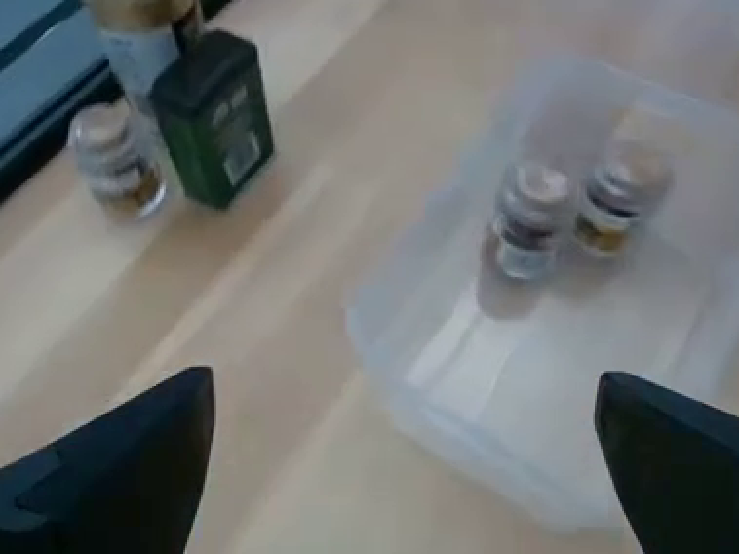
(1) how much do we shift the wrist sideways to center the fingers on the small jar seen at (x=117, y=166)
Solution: 12.7 centimetres to the left
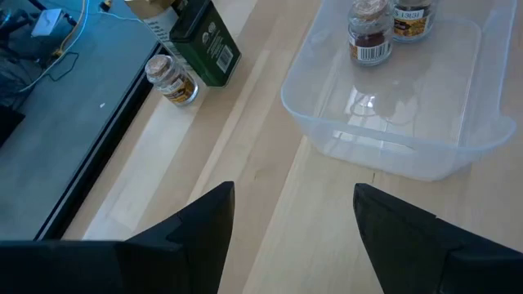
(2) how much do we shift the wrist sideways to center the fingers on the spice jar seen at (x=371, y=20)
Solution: 8.3 centimetres to the right
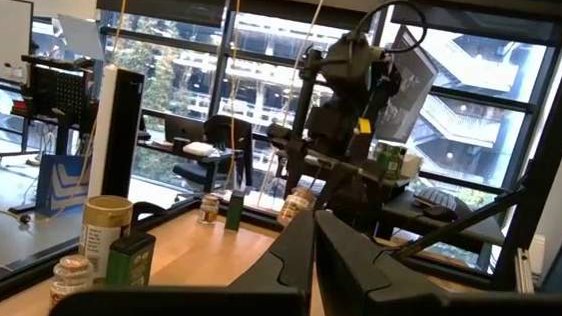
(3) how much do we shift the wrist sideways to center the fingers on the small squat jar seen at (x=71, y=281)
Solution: 24.2 centimetres to the left
